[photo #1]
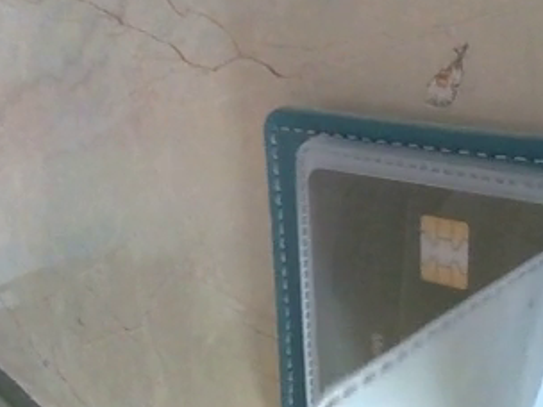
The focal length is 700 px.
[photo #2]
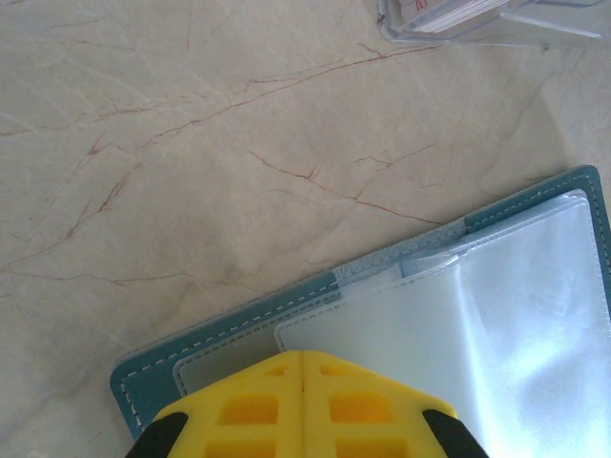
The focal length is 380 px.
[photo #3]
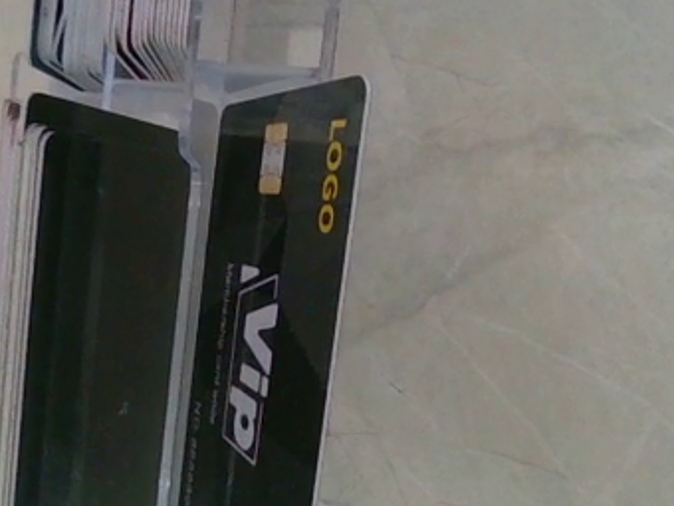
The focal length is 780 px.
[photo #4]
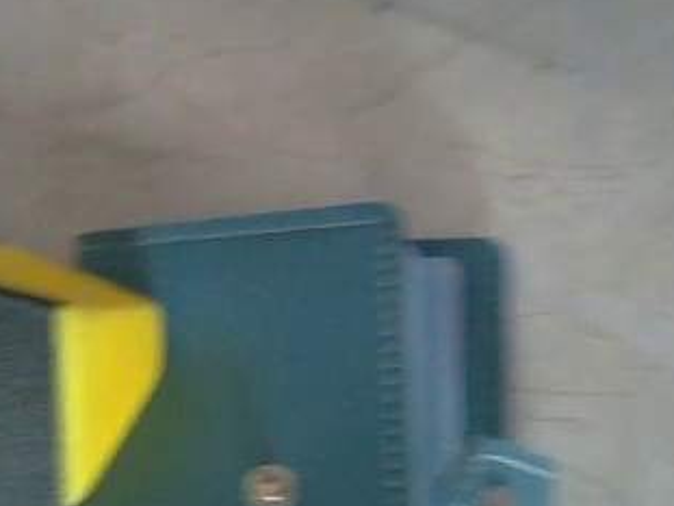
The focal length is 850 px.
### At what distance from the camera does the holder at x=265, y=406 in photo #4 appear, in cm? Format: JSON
{"value_cm": 15.6}

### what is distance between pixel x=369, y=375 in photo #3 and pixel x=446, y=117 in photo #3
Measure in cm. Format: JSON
{"value_cm": 7.0}

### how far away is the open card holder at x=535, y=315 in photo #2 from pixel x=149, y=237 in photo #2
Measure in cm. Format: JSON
{"value_cm": 11.3}

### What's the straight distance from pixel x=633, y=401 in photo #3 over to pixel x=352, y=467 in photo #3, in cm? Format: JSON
{"value_cm": 7.3}

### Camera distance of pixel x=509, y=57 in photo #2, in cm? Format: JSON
{"value_cm": 11.7}

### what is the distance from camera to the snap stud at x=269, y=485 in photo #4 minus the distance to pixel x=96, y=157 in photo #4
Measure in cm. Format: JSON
{"value_cm": -3.0}

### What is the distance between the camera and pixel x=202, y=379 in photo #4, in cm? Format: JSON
{"value_cm": 15.9}

